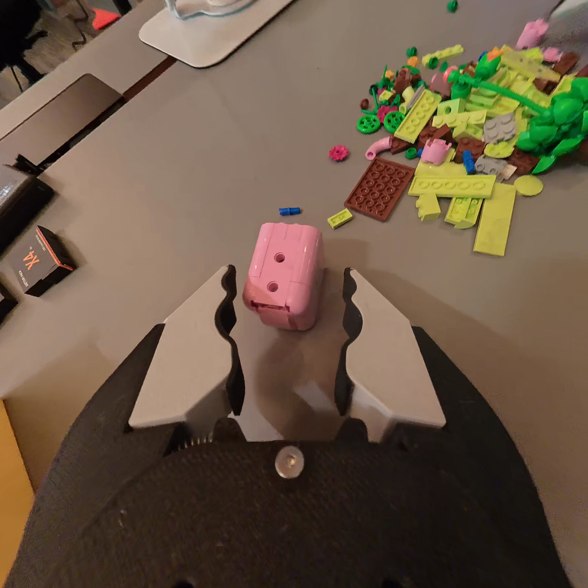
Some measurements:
Looking at this photo, is point (540, 354) farther from the camera than point (144, 139)?
Answer:
no
I need the actual distance from point (413, 32) to point (437, 111), not the on-screen one. (Unit: m)
Answer:
0.120 m
I'm trying to tell which is farther from the camera, point (37, 232) or point (451, 202).
Answer:
point (37, 232)
How far away from the viewer does point (413, 32) sit, in m?
Answer:
0.235 m
Is point (105, 587) in front of point (437, 111), as seen from the camera?
Answer:
yes
What is the distance between point (37, 232) and point (451, 202), measured point to point, in m?
Answer:
0.334 m
